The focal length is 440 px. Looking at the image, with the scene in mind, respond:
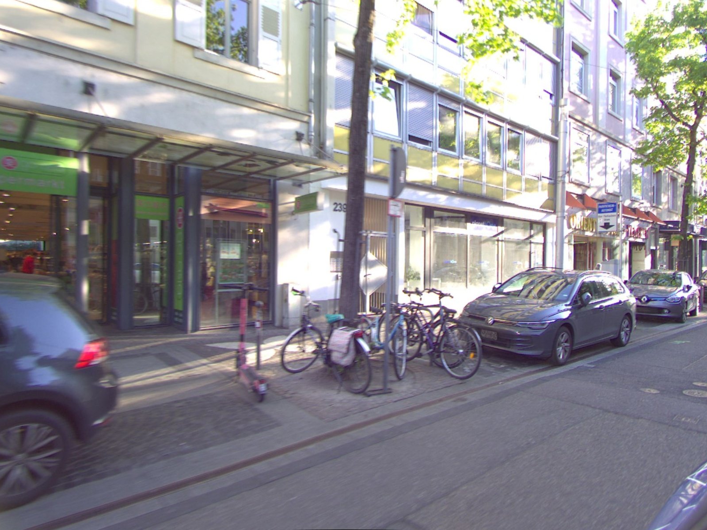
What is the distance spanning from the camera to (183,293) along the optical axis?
8.39 meters

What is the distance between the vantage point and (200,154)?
8.31 metres

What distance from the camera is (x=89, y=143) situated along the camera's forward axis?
728 centimetres

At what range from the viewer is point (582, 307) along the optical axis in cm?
740

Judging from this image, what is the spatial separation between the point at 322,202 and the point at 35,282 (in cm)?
609

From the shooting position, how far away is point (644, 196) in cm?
2498

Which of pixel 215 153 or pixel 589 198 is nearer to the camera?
pixel 215 153

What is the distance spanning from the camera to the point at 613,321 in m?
8.20

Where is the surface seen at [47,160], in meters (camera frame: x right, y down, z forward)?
(-4.92, -1.61, 6.95)

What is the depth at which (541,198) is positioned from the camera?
17.1 m

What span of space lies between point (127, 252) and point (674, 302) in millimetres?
13887

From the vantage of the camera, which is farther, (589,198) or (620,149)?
(620,149)

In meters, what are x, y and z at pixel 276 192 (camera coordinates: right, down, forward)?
(-1.67, -1.51, 9.47)

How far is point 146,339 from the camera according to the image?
25.0ft

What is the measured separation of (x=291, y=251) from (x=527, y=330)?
514 centimetres

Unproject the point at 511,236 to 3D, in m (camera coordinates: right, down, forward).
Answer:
(7.02, -1.20, 19.56)

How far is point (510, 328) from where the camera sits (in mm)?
6995

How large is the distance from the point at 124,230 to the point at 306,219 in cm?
370

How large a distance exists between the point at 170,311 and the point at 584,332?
7.76m

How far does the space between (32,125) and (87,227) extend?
325 cm

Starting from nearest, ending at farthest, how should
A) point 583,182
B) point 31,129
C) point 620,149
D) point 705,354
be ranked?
point 31,129
point 705,354
point 583,182
point 620,149

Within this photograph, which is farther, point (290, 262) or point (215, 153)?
point (290, 262)

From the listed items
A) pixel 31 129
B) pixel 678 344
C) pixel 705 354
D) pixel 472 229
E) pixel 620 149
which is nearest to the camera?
pixel 31 129
